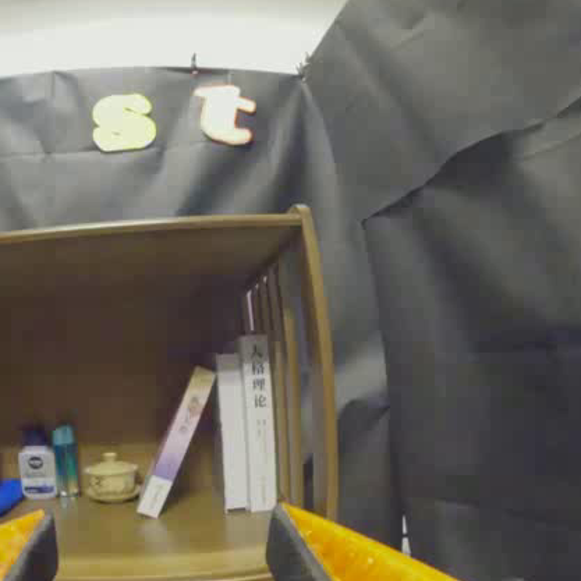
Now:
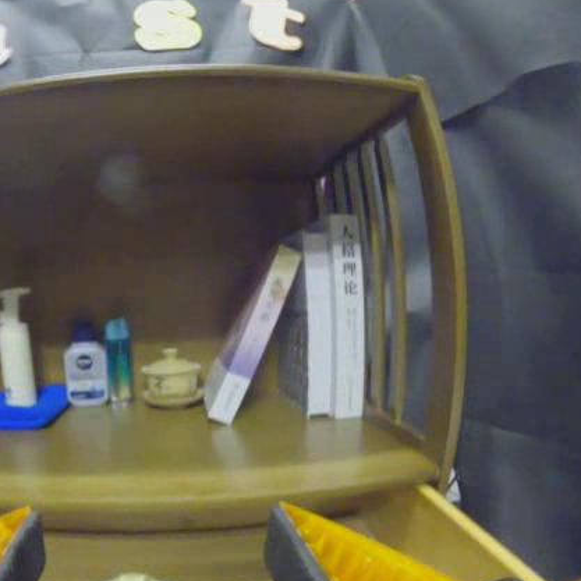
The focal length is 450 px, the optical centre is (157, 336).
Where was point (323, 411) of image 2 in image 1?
[241, 506]
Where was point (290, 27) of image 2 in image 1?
[240, 118]
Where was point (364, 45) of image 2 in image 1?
[313, 128]
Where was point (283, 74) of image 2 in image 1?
[185, 225]
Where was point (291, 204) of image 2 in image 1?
[219, 317]
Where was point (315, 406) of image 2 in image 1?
[233, 501]
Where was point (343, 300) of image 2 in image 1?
[253, 412]
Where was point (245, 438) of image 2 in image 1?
[173, 529]
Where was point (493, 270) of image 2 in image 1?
[430, 354]
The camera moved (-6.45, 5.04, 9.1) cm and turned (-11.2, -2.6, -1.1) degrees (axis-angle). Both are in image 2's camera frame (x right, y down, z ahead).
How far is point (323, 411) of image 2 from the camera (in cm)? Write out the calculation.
Match in image 1: (241, 506)
Lens distortion: too large to triangulate
Depth: about 52.4 cm
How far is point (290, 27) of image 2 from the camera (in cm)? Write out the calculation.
Match in image 1: (240, 118)
Lens distortion: too large to triangulate
Depth: about 103.5 cm
